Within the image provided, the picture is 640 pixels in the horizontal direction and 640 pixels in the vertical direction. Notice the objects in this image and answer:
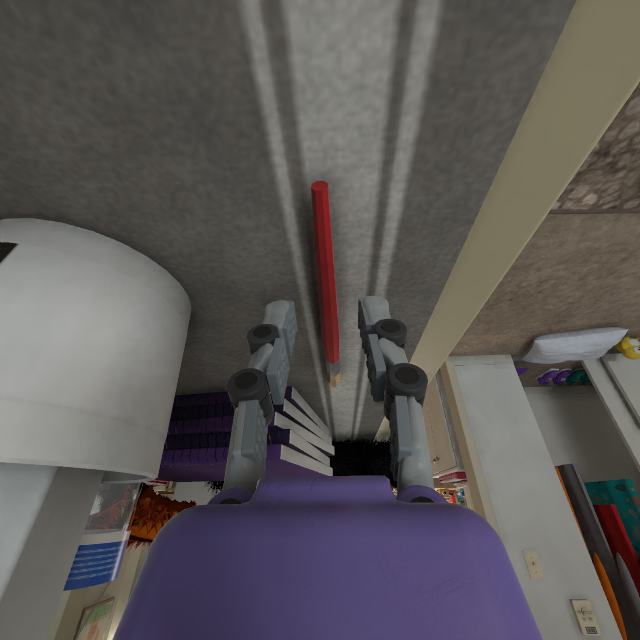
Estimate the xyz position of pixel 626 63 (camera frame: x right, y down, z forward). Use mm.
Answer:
(81, -68, 76)

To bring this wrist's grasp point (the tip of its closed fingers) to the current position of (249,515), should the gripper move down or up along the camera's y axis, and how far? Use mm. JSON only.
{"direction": "down", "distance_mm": 31}

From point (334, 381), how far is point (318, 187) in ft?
0.551

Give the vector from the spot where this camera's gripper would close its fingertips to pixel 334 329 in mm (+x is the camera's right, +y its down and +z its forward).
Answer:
(5, 1, 38)

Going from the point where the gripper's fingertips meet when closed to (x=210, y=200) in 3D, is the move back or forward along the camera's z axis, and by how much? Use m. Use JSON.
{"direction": "back", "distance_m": 0.022}

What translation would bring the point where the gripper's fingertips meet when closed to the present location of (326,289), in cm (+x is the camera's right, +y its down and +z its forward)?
(0.0, -1.9, 0.8)

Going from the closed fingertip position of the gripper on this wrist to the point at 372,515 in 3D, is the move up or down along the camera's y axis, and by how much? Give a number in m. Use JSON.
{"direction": "down", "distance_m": 0.030}

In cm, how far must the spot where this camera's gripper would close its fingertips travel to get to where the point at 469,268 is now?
7.7

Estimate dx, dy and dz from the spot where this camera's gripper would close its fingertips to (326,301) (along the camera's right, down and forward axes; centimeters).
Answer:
(0.0, -1.4, 1.5)

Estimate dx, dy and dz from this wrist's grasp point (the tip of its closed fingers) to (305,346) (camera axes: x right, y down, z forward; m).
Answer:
(-0.013, 0.014, 0.077)

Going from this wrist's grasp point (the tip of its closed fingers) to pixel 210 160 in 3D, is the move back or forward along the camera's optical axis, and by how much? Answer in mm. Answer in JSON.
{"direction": "back", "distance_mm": 35}

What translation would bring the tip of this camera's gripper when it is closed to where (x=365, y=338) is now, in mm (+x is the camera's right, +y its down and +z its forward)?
(16, 3, -8)

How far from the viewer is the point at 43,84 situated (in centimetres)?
7.8

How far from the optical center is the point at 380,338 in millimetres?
112

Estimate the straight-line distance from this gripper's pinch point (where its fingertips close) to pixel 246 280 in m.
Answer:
0.050

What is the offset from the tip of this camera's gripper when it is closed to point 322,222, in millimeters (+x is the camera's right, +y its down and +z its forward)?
(-2, -41, -24)

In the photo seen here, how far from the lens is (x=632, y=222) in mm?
1143

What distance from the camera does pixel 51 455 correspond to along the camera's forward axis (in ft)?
0.270
